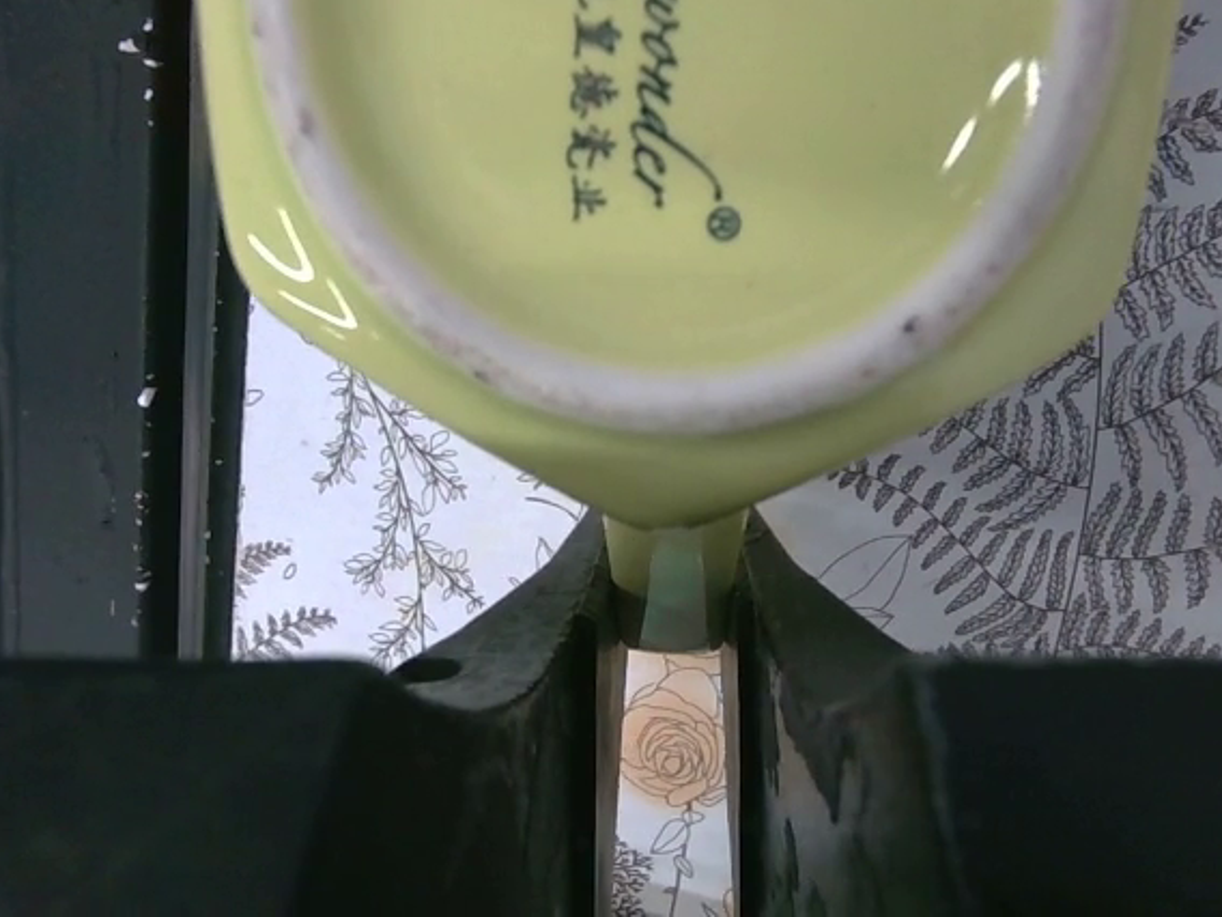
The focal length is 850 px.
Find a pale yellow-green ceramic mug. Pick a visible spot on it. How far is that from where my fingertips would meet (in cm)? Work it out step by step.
Where the fingertips would meet: pixel (669, 519), depth ≈ 14.9 cm
Pale yellow-green ceramic mug: pixel (687, 186), depth ≈ 7.1 cm
Ahead = object depth − fingertip depth = 7.1 − 14.9 = -7.8 cm
Right of the fingertips ≈ 0.2 cm
Down from the fingertips ≈ -3.8 cm
Total distance = √(ahead² + right² + down²) = √((-7.8)² + 0.2² + (-3.8)²) = 8.7 cm
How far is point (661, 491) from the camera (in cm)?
8.4
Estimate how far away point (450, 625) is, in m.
0.195
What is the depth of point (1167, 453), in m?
0.153
